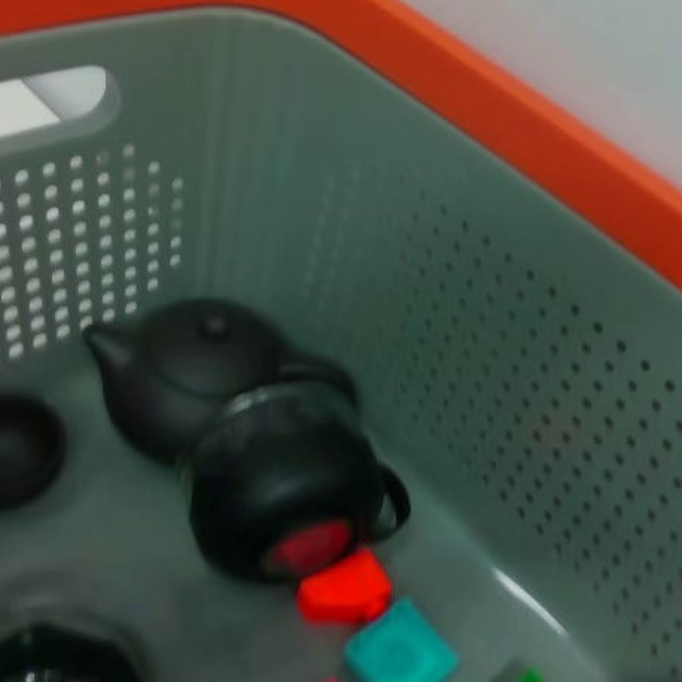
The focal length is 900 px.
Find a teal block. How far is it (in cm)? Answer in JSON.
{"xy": [401, 651], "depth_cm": 35.5}
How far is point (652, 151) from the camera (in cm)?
29.4
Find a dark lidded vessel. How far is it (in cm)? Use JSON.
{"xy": [294, 489], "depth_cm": 31.7}
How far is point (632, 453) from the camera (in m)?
0.320
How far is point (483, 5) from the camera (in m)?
0.316
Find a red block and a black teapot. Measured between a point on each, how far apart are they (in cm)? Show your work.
Red block: at (343, 584), depth ≈ 36.0 cm
Black teapot: at (185, 371), depth ≈ 36.1 cm
Offset across the image ≈ 10.6 cm
Depth offset = 36.1 - 36.0 = 0.1 cm
Total distance = sqrt(offset across the image^2 + depth offset^2) = sqrt(10.6^2 + 0.1^2) = 10.6 cm
